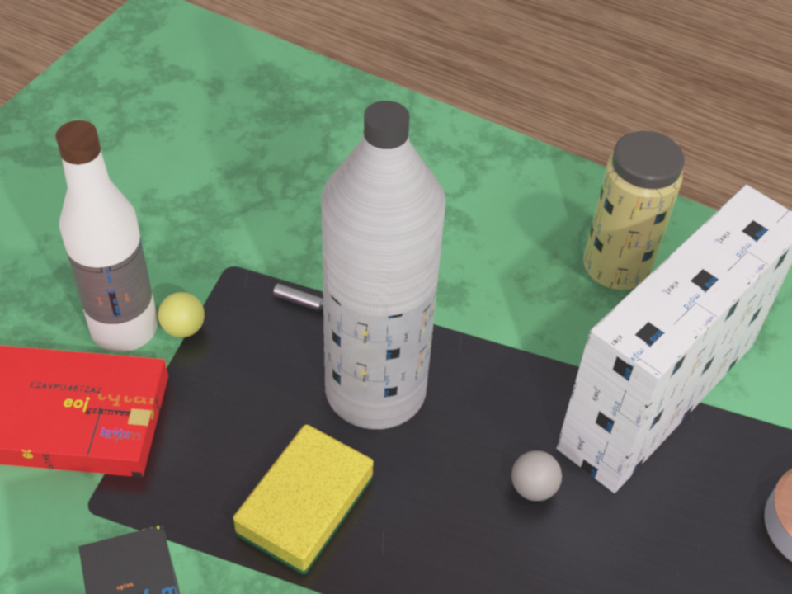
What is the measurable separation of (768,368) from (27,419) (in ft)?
2.10

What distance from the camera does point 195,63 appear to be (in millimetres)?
1232

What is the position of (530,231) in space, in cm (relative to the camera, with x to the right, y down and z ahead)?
(13.2, -6.4, 109.4)

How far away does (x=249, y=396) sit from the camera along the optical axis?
0.96 m

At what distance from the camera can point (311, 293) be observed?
1.03 m

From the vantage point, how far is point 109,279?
0.91 m

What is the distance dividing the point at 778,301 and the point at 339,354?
43.8cm

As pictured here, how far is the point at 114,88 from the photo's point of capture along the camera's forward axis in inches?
47.32

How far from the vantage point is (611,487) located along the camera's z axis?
0.91 metres

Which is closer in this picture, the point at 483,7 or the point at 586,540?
the point at 586,540

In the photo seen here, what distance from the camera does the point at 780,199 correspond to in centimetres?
239.5

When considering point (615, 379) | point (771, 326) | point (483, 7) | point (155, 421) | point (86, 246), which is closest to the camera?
point (615, 379)

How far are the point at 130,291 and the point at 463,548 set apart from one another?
34.4 cm

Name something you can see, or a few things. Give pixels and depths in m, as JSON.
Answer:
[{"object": "bottle", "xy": [103, 246], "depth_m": 0.878}, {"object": "ball", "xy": [181, 314], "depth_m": 0.968}]

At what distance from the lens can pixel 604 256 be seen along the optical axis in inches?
40.16

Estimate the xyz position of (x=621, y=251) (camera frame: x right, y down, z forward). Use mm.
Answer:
(202, -41, 1003)

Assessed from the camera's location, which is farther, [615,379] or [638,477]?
[638,477]

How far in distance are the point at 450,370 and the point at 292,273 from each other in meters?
0.18
